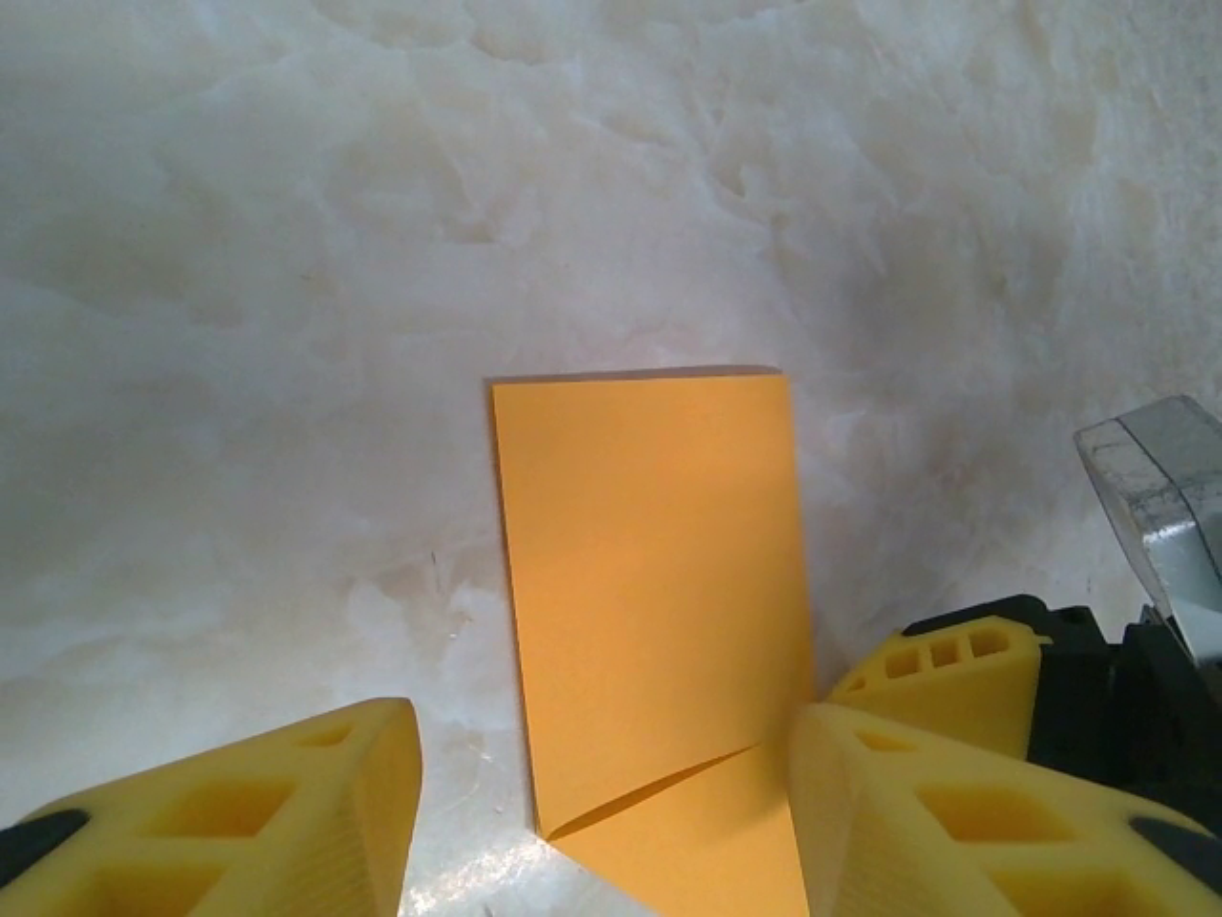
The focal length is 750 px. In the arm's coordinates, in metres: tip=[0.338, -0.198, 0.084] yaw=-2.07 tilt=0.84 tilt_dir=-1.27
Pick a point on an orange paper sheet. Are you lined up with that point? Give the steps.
Orange paper sheet: at (652, 488)
Spot straight below the gripper: (388, 667)
Offset right in the picture ~ 0.067 m
Offset up in the picture ~ 0.039 m
Picture right, in the arm's axes = (cos(yaw), sin(yaw)) = (cos(-2.07), sin(-2.07)) = (-0.479, -0.878)
Picture up, in the arm's axes = (-sin(yaw), cos(yaw)) = (0.878, -0.479)
Move = offset right * picture right + offset up * picture up = 0.067 * (-0.479, -0.878) + 0.039 * (0.878, -0.479) = (0.002, -0.078) m
Goal = tip + move = (0.338, -0.198) + (0.002, -0.078) = (0.340, -0.276) m
Length of the move = sqrt(0.002**2 + (-0.078)**2) = 0.078 m
Lined up (within 0.02 m)? 0.078 >= 0.02, so no
